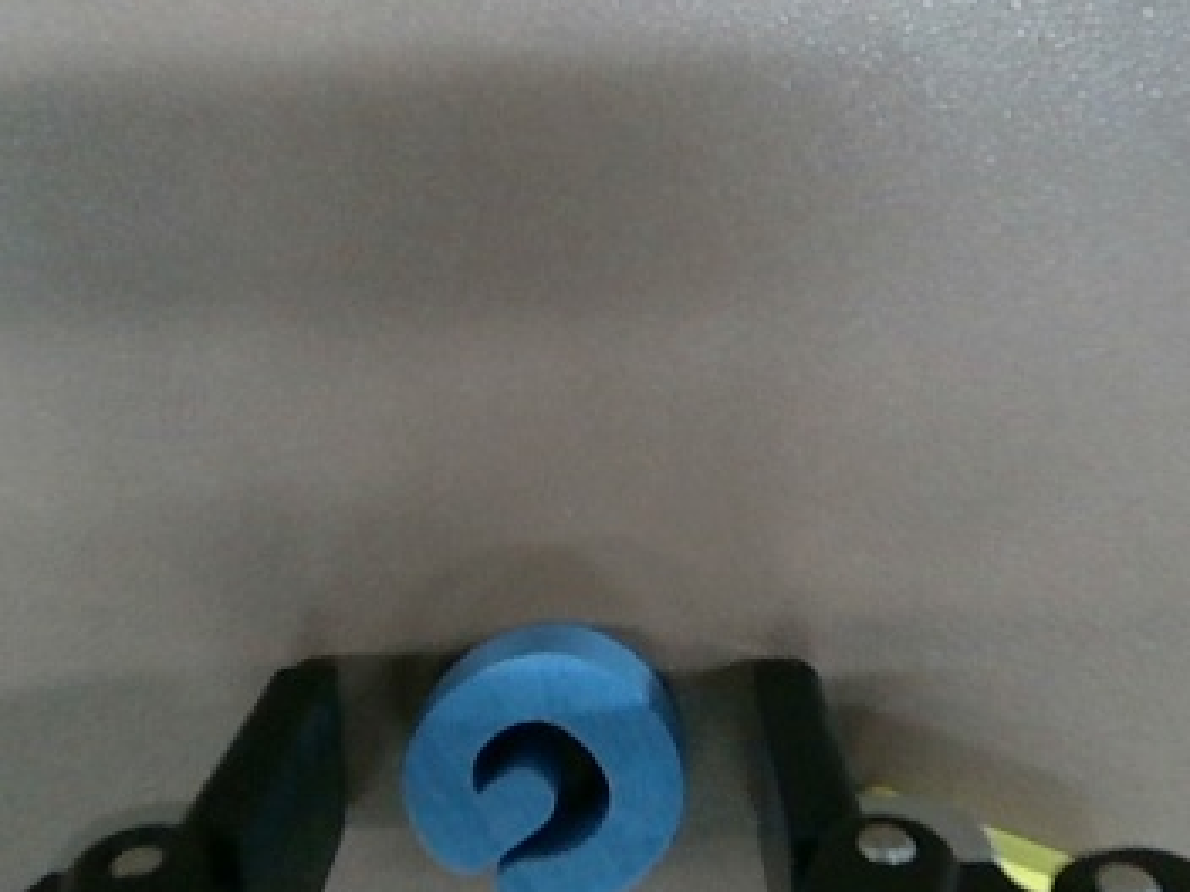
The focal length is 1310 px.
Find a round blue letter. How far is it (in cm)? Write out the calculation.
Location: (549, 778)
Edge pixels: (436, 684), (665, 852)
Size in pixels = √((665 - 436)² + (852 - 684)²) = 284 px
True size ≈ 3.2 cm
Distance from the camera = focal length × true size / size in pixels = 1310 × 3.2 / 284 = 14.8 cm
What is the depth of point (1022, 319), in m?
0.145
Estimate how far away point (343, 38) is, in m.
0.143
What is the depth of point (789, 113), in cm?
14.3
